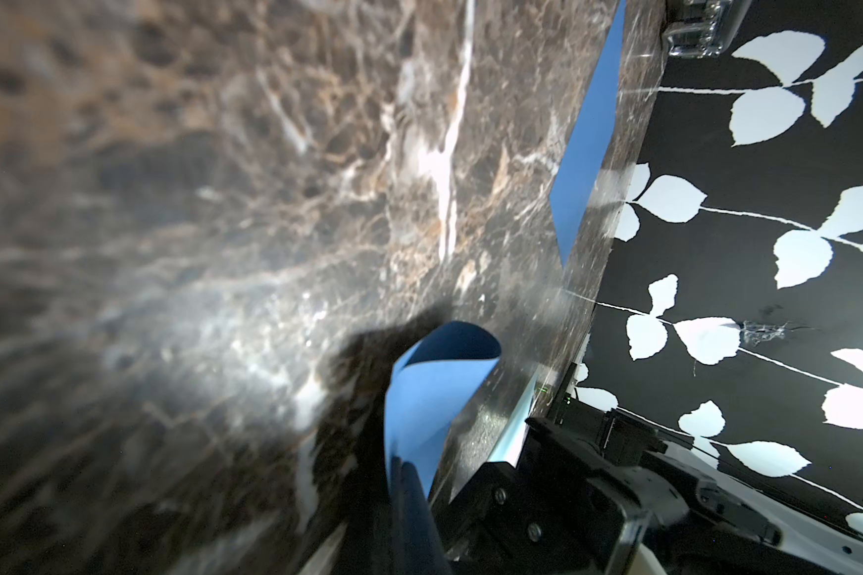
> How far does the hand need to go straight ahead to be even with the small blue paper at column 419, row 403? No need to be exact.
about 0.01 m
